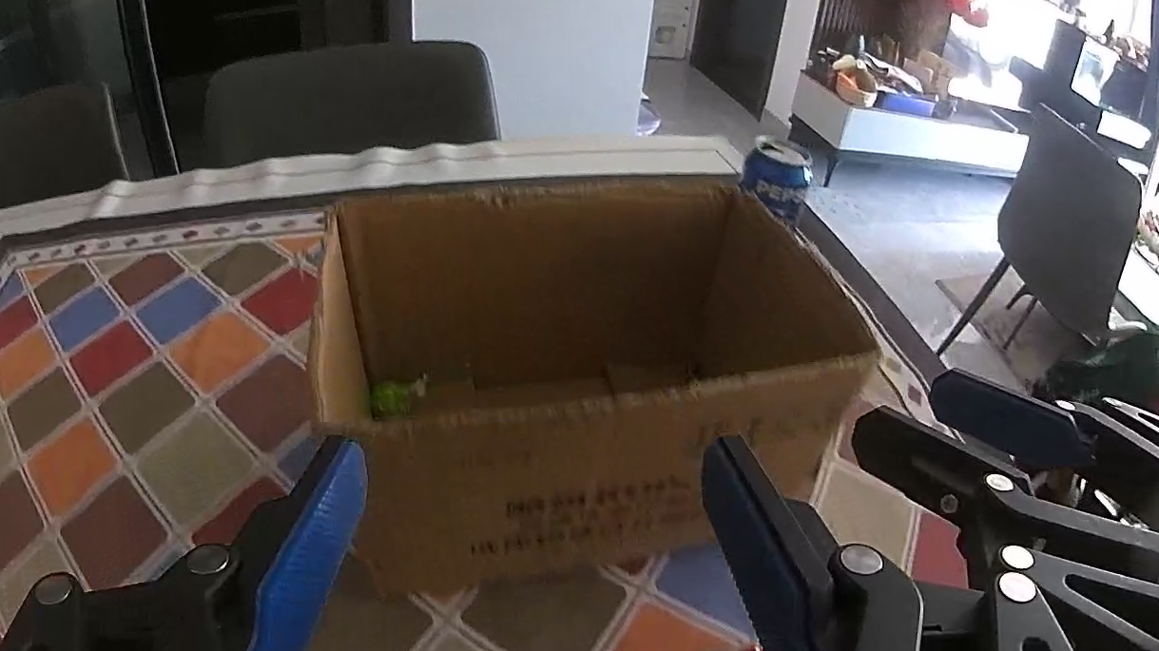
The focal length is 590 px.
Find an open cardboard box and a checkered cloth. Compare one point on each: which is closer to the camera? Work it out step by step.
Open cardboard box: pixel (588, 369), depth ~ 38.3 cm
Checkered cloth: pixel (63, 407), depth ~ 33.4 cm
Compare the depths: 33.4 < 38.3
Answer: checkered cloth
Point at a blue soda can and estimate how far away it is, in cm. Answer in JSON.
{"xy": [774, 186], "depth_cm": 45.3}
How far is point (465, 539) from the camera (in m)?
0.23
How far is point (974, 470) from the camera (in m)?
0.10
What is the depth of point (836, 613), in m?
0.07
